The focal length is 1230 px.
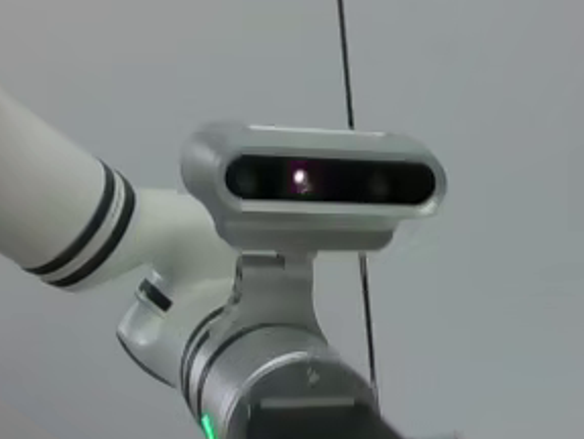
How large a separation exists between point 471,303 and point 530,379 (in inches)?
2.78

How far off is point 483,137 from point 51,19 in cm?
30.5

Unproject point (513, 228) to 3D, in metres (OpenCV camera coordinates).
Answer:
(0.158, 0.007, 0.868)

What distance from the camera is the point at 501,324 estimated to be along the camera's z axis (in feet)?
2.868

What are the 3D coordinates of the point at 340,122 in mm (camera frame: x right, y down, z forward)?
(34, -67, 857)

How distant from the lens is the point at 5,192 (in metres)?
0.473

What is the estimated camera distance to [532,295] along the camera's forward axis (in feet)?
2.864

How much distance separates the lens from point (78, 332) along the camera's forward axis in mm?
867

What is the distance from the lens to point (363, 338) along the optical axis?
34.36 inches

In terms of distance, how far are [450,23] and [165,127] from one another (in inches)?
8.26

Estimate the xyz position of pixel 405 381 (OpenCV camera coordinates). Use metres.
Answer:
(0.081, 0.116, 0.876)

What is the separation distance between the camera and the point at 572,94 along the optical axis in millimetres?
860

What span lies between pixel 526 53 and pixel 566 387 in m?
0.242

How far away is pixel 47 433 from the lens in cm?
87.3

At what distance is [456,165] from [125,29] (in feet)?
0.808

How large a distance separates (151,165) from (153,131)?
2.4 centimetres

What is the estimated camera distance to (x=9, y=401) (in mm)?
870

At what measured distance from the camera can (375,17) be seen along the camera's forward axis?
851mm
